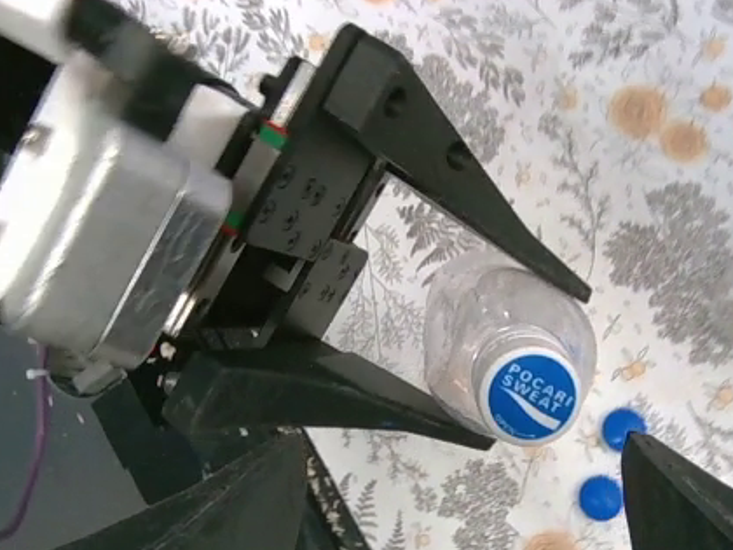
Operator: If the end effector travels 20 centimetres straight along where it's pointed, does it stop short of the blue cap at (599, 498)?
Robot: no
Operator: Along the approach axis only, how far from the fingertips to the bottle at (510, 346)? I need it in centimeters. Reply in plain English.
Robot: 4.5 centimetres from the fingertips.
